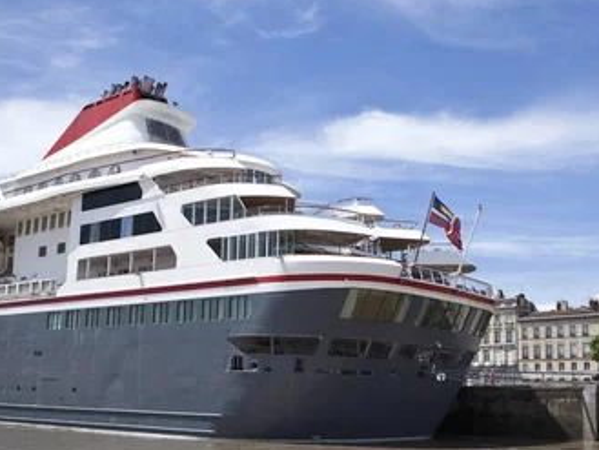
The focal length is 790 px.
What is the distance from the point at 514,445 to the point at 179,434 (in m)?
15.3

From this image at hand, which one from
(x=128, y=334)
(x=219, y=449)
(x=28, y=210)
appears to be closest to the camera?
(x=219, y=449)

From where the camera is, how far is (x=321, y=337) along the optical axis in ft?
91.0

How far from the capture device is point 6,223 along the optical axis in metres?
43.2

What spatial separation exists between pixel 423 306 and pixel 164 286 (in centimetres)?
1015

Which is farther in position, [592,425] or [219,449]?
[592,425]

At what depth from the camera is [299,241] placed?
29810 millimetres

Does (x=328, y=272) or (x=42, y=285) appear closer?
(x=328, y=272)

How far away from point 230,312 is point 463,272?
39.2 feet

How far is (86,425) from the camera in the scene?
33.3 metres

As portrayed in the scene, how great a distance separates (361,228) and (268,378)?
6898 mm

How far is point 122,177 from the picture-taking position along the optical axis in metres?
35.4

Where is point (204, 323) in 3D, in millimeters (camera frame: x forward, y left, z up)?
(29477, 3518, -3671)

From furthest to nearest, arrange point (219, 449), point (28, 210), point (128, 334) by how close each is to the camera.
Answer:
1. point (28, 210)
2. point (128, 334)
3. point (219, 449)

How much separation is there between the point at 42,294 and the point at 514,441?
23375 millimetres

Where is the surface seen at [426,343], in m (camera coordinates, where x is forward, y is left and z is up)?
(30.22, -4.93, -4.58)

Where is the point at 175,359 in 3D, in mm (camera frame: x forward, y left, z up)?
(30305, 4738, -5173)

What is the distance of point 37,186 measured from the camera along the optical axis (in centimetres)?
4021

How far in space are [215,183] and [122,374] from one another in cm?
868

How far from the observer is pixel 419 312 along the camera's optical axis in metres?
29.6

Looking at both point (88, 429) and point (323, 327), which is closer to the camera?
point (323, 327)

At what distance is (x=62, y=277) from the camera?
38182 mm

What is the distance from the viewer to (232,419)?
28.6 metres
